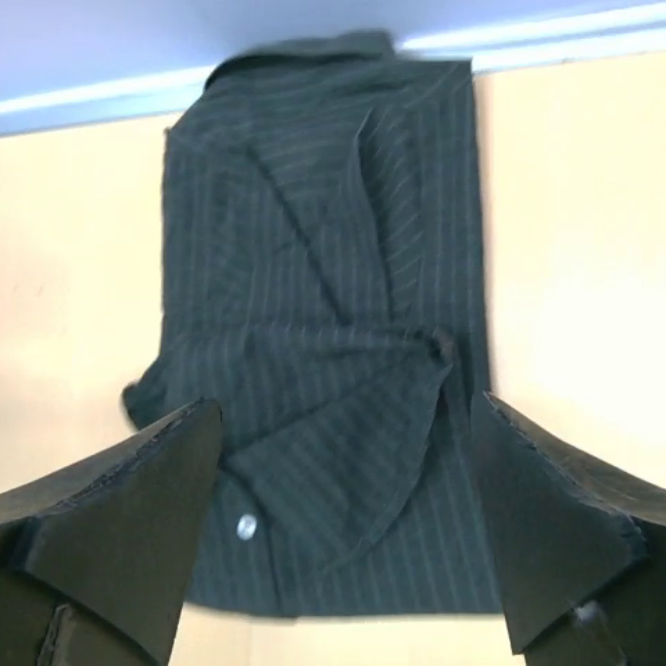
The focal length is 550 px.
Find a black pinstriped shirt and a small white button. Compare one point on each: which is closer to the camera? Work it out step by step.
Black pinstriped shirt: pixel (325, 280), depth ≈ 40.4 cm
Small white button: pixel (247, 523), depth ≈ 34.4 cm
Depths: 34.4 < 40.4
Closer to the camera: small white button
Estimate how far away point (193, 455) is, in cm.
12.4
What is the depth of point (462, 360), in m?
0.367
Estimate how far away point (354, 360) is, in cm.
37.5
